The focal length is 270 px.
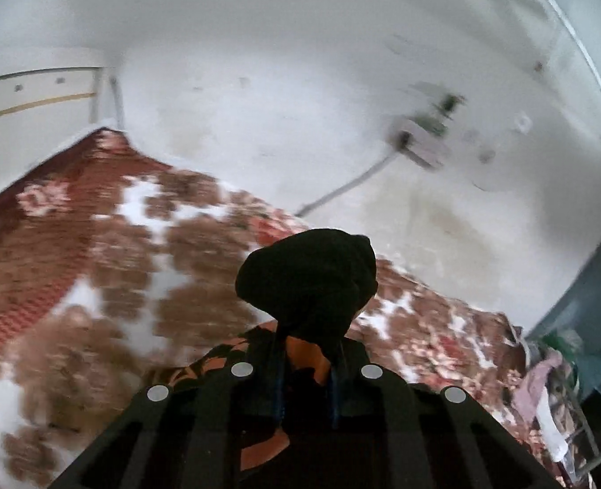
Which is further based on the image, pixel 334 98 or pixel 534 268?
pixel 534 268

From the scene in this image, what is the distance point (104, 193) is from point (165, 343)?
38.6cm

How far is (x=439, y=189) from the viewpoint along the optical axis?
743mm

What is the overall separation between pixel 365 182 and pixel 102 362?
74.2 centimetres

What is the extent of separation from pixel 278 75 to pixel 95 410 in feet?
2.580

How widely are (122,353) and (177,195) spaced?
427mm

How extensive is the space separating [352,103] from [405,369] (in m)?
0.709

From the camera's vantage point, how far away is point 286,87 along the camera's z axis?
2.083 feet

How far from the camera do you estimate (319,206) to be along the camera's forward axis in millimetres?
795

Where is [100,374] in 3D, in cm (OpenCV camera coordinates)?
(-27.0, 17.1, 25.9)

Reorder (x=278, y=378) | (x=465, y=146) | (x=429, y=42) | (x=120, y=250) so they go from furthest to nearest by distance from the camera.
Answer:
(x=465, y=146)
(x=429, y=42)
(x=120, y=250)
(x=278, y=378)

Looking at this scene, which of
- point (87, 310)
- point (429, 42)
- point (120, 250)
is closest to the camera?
point (87, 310)

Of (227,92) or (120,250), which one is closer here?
(120,250)

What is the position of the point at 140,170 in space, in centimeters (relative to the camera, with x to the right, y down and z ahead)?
(-41.6, -19.3, 60.3)

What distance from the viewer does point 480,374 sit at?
744 millimetres

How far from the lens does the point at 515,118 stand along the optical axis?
0.582 metres

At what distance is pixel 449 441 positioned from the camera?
0.045 meters

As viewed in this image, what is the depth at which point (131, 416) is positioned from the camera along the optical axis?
5.2 centimetres

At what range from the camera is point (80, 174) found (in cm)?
47.8

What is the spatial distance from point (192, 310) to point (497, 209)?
945mm

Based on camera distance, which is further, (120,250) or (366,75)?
(366,75)

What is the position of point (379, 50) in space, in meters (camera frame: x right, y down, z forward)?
(0.205, -0.513, 0.563)

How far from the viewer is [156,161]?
25.97 inches
